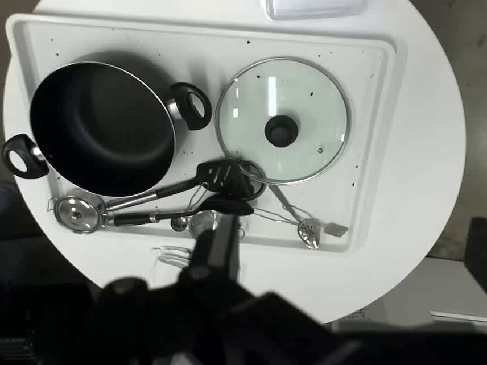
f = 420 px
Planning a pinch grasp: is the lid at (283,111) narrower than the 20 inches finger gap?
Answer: yes
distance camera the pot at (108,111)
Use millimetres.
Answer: 784
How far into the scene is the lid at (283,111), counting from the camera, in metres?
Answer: 0.757
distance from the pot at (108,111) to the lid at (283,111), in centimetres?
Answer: 32.8
